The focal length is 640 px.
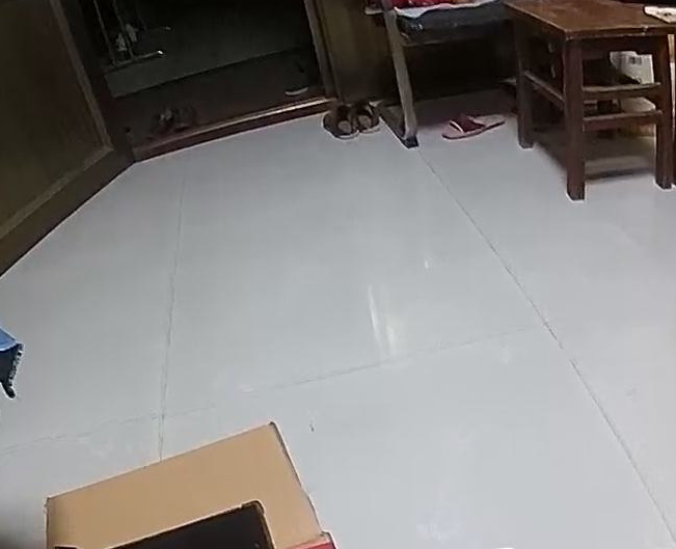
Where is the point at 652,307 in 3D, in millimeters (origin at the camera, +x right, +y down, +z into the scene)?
(709, 51, 1321)

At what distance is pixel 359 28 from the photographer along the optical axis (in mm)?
2539

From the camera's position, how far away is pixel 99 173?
248.3 centimetres

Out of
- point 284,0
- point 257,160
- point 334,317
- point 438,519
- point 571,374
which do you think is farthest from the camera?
point 284,0

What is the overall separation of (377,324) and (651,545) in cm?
76.4

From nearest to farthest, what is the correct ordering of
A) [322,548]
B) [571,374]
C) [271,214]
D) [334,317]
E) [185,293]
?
[322,548]
[571,374]
[334,317]
[185,293]
[271,214]

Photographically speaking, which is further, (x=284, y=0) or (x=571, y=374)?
(x=284, y=0)

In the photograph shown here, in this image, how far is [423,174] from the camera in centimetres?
202.0

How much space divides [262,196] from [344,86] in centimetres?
82.0

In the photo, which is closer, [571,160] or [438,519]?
[438,519]

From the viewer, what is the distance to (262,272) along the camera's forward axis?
1.699m

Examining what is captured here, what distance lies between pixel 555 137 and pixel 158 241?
138.4 cm

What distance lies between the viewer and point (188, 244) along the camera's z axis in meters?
1.921

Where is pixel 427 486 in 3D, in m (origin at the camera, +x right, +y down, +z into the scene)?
(0.156, 0.353, 1.034)

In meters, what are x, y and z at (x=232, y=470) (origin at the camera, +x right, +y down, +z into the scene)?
(-0.093, 0.173, 0.544)

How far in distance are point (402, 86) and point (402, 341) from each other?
3.523ft

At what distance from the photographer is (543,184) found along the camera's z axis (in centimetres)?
185.7

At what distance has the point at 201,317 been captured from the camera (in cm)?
157.2

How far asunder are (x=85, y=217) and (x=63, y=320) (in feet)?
2.329

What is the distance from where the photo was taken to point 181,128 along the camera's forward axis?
2.826 m

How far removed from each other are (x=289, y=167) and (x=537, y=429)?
1440 mm

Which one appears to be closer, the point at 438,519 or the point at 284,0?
the point at 438,519

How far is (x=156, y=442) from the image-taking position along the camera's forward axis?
1.225 metres
